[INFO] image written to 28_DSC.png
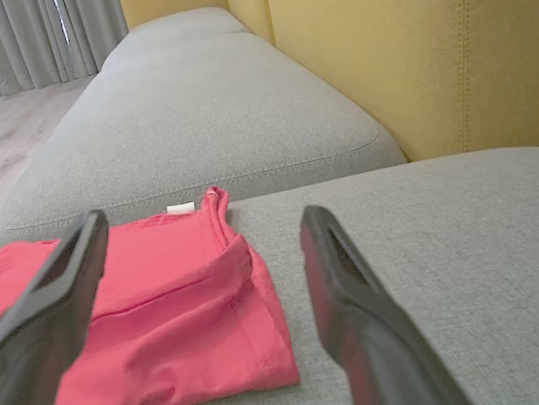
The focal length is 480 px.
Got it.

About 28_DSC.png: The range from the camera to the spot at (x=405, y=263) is thirty-one centimetres.
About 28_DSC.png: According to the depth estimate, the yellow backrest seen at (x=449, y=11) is fifty-three centimetres from the camera.
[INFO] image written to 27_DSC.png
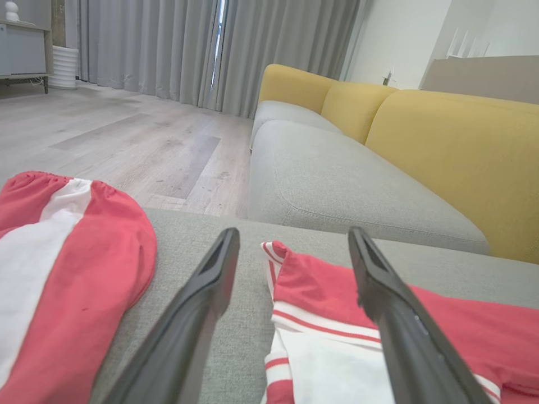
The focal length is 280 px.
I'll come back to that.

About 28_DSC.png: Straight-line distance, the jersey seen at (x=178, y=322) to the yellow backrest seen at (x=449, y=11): forty-five centimetres.
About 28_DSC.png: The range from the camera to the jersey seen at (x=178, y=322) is twenty-five centimetres.
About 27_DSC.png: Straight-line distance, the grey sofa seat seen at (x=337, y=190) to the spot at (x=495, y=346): forty-four centimetres.
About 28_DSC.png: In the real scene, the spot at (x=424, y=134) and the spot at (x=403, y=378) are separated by fifty-nine centimetres, point to point.
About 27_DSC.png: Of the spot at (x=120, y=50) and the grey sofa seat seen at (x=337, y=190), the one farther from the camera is the spot at (x=120, y=50).
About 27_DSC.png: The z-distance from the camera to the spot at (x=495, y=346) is twenty centimetres.
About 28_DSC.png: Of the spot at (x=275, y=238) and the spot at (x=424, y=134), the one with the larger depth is the spot at (x=424, y=134).
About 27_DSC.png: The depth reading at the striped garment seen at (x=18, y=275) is seventeen centimetres.
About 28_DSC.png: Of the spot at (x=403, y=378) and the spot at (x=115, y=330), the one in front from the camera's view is the spot at (x=403, y=378).
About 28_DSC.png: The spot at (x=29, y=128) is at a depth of two hundred thirty-six centimetres.
